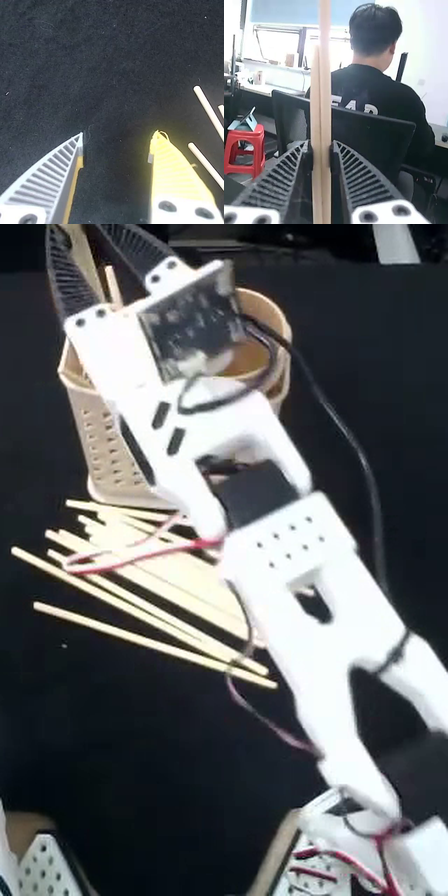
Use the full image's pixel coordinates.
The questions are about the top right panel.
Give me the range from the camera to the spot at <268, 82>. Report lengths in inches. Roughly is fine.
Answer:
94 inches, roughly.
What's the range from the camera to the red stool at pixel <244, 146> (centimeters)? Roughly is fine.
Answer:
I'd say 177 centimeters.
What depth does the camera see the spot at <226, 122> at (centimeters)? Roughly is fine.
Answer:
Approximately 168 centimeters.
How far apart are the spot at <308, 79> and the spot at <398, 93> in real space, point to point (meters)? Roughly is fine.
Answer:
Best guess: 1.56 meters.
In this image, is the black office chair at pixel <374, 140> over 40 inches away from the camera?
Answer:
No
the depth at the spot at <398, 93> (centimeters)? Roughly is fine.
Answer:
Looks like 73 centimeters.
